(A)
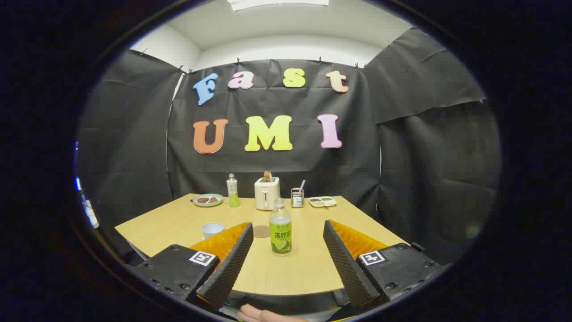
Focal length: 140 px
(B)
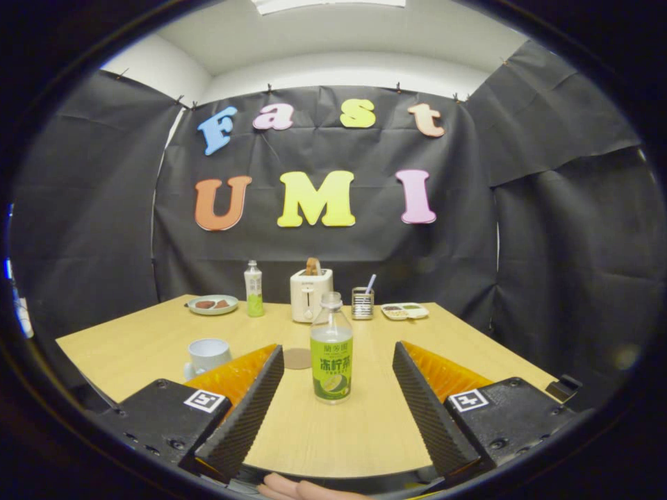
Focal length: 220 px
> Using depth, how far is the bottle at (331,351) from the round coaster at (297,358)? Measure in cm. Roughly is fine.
That's roughly 21 cm.
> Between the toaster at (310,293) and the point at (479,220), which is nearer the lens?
Closer: the toaster at (310,293)
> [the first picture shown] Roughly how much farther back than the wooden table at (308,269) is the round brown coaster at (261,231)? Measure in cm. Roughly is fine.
Just about 22 cm.
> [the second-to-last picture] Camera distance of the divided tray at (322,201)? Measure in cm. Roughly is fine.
Around 78 cm.
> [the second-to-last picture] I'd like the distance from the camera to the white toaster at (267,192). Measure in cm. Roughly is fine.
The white toaster at (267,192) sits about 70 cm away.
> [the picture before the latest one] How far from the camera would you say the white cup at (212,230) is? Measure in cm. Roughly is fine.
I'd say 34 cm.
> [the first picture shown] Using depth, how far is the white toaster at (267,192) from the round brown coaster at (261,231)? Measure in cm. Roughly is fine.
The distance is about 25 cm.
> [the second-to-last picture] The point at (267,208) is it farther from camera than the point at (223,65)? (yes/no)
No
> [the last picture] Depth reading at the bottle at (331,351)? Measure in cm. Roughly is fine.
26 cm from the camera.
